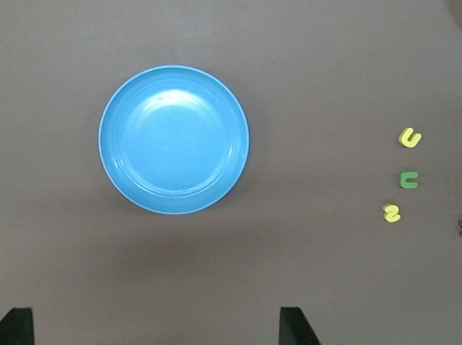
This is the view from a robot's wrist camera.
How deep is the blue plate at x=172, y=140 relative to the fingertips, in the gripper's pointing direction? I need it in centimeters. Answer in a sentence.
Ignoring sideways offset, the blue plate at x=172, y=140 is ahead of the fingertips along the approach axis by 41.1 cm.
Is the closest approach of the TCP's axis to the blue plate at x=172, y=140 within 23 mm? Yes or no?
no
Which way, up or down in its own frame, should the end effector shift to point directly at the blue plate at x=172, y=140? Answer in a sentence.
In gripper coordinates, the vertical direction toward the blue plate at x=172, y=140 is up.
